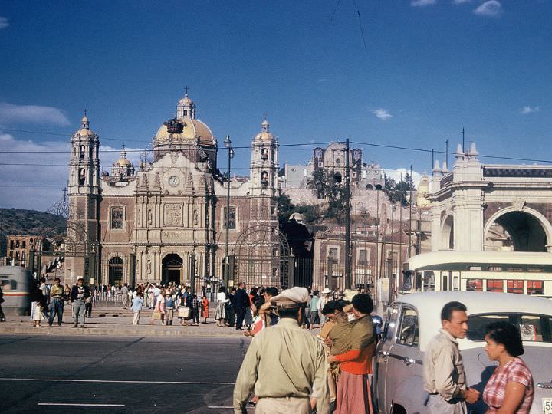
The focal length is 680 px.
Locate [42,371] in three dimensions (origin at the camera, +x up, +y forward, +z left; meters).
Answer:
(-3.12, 12.79, 4.43)

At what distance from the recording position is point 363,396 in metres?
7.38

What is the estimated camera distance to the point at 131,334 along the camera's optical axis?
22.0 metres

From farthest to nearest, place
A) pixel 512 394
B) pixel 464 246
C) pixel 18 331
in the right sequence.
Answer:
pixel 464 246 → pixel 18 331 → pixel 512 394

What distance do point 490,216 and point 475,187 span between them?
1610mm

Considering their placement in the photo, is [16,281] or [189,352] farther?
[16,281]

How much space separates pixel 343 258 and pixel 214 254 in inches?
447

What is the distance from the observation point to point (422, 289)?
20.6 metres

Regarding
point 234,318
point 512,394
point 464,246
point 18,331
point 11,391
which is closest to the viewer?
point 512,394

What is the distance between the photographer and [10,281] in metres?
28.9

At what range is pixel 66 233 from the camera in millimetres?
59468

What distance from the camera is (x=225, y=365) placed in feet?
48.1

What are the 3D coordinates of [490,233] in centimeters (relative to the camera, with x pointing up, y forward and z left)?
(-192, 4899, -1553)

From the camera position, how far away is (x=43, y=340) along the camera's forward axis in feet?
61.3

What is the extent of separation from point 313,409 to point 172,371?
8476 millimetres

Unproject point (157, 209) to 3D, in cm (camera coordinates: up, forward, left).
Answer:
(-23, 5912, 1038)

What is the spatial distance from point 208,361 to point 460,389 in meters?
10.5

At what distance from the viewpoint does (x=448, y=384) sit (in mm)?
5262

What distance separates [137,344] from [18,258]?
2294 inches

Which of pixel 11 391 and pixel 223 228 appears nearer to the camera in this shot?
pixel 11 391

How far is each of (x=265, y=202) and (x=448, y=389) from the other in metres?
54.2

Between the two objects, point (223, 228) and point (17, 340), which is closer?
point (17, 340)

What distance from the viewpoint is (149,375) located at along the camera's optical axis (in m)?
12.8
